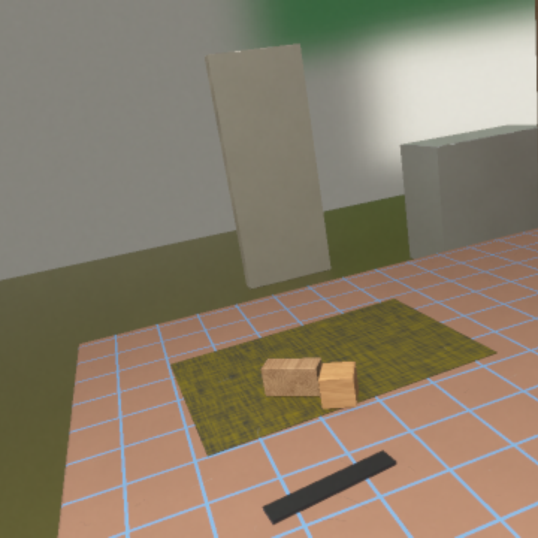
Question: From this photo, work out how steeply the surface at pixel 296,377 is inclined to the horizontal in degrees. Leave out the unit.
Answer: 89

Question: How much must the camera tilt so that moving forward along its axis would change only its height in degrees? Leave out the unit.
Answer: 74

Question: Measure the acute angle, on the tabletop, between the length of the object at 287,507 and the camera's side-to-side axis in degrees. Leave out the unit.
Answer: 23

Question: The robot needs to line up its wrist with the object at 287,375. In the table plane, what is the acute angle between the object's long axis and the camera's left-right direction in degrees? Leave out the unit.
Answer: 18

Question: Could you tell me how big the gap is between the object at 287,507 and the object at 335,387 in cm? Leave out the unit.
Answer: 7.2

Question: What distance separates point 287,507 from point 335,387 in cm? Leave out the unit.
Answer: 13.5

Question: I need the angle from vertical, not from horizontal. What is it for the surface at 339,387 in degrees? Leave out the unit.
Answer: 0

